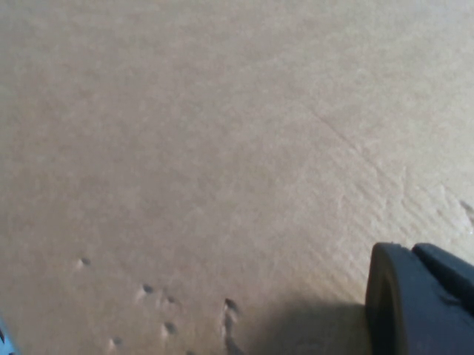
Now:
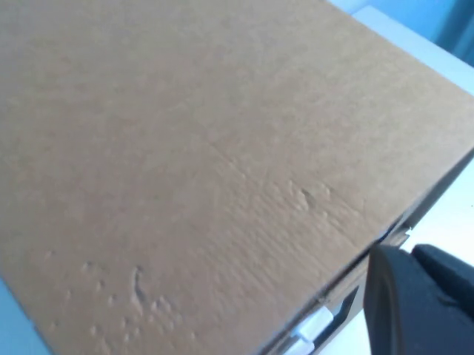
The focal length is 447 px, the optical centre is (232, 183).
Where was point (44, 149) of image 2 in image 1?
[76, 95]
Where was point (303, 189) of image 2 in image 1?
[462, 201]
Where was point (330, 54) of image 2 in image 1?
[460, 25]
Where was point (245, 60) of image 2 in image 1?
[354, 15]
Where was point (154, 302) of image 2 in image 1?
out of view
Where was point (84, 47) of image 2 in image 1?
out of view
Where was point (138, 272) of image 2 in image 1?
[230, 313]
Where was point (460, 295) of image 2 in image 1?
on the gripper
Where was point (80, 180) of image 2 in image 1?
[132, 149]
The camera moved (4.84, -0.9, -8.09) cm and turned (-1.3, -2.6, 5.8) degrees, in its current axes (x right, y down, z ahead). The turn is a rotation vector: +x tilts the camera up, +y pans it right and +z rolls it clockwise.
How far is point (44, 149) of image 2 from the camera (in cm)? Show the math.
Match in image 1: (76, 95)
Lens distortion: small
Corrected for the turn = (76, 95) rotated by (1.3, 2.6, -5.8) degrees = (89, 101)
Parallax in y = 101 - 149 = -48 px
Pixels from centre = 101 - 183 = -82 px
Depth = (focal length × move down - pixels from centre × move ahead) / parallax = (447 × (-0.9) - (-82) × (-8.09)) / (-48) = (-402.3 - 663.38) / (-48) = -1065.68 / (-48) = 22.2 cm
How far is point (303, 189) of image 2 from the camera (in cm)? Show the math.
Match in image 1: (462, 201)
Lens distortion: small
Corrected for the turn = (462, 201) rotated by (1.3, 2.6, -5.8) degrees = (488, 166)
Parallax in x = 488 - 303 = 185 px
Pixels from centre = 488 - 232 = 256 px
Depth = (focal length × move right - pixels from centre × move ahead) / parallax = (447 × 4.84 - 256 × (-8.09)) / 185 = (2163.48 - (-2071.04)) / 185 = 4234.52 / 185 = 22.9 cm
